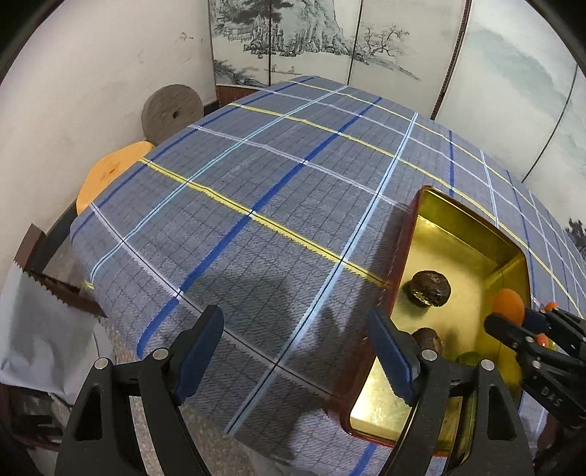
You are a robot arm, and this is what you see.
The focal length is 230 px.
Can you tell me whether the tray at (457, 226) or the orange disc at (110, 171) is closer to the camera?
the tray

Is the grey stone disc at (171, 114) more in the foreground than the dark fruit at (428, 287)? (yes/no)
no

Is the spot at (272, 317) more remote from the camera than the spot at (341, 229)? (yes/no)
no

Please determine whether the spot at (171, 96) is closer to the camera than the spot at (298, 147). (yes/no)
no

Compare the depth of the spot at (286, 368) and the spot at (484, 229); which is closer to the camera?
the spot at (286, 368)

